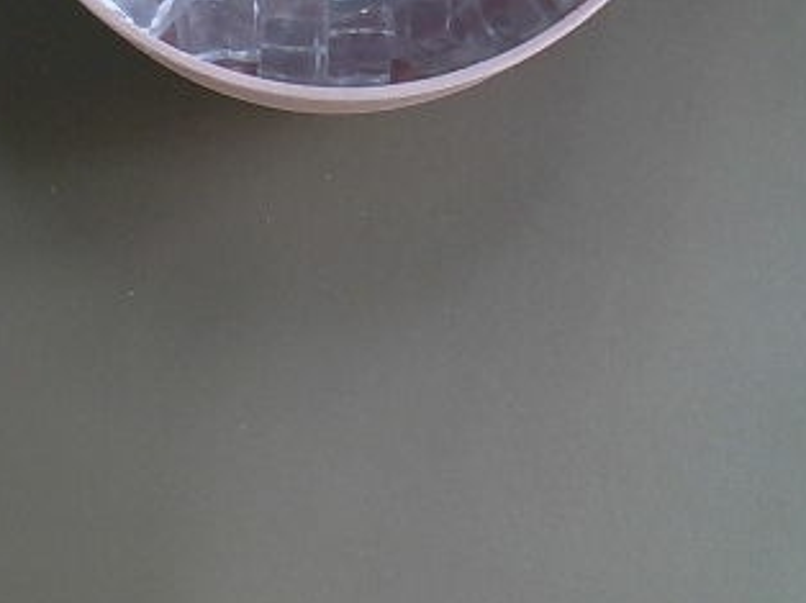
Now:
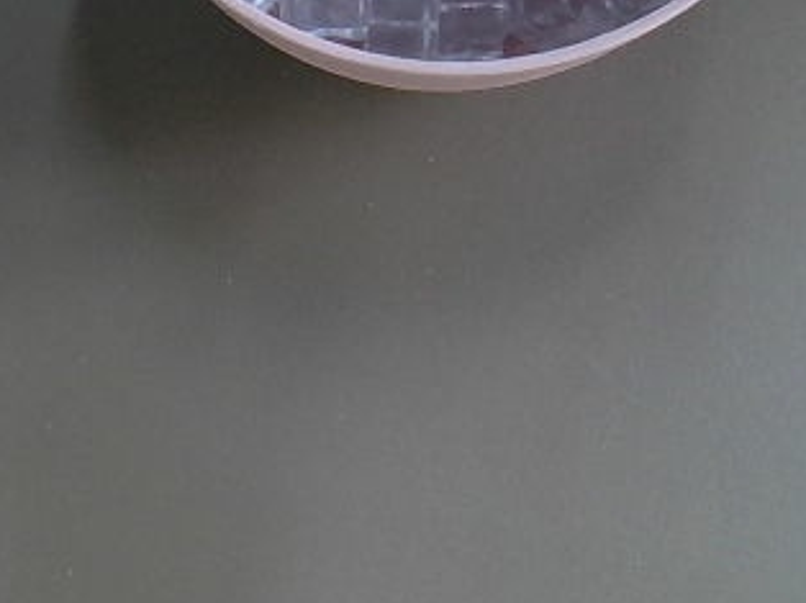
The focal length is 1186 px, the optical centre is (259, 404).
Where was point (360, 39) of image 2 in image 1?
[254, 62]
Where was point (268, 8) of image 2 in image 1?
[162, 32]
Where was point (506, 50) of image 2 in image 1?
[395, 74]
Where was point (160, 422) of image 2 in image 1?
[64, 432]
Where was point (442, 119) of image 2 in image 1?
[338, 138]
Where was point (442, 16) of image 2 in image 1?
[332, 41]
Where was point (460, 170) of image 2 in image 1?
[355, 187]
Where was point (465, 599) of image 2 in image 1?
[362, 602]
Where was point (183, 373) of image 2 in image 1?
[86, 384]
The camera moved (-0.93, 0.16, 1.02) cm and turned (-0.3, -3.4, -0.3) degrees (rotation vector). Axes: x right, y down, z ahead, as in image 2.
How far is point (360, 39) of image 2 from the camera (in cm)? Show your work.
Same point in image 1: (254, 62)
Lens distortion: small
Without the rotation = (254, 62) rotated by (0.3, 3.4, 0.3) degrees = (326, 55)
Shift in x = 326 - 360 = -34 px
Pixels from centre = 326 - 259 = 67 px
Depth = (focal length * move right - pixels from centre * move ahead) / shift = (1186 * (-0.93) - 67 * 1.02) / (-34) = (-1102.98 - 68.34) / (-34) = -1171.32 / (-34) = 34.5 cm
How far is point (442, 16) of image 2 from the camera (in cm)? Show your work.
Same point in image 1: (332, 41)
Lens distortion: small
Without the rotation = (332, 41) rotated by (0.3, 3.4, 0.3) degrees = (405, 33)
Shift in x = 405 - 442 = -37 px
Pixels from centre = 405 - 259 = 146 px
Depth = (focal length * move right - pixels from centre * move ahead) / shift = (1186 * (-0.93) - 146 * 1.02) / (-37) = (-1102.98 - 148.92) / (-37) = -1251.9 / (-37) = 33.8 cm
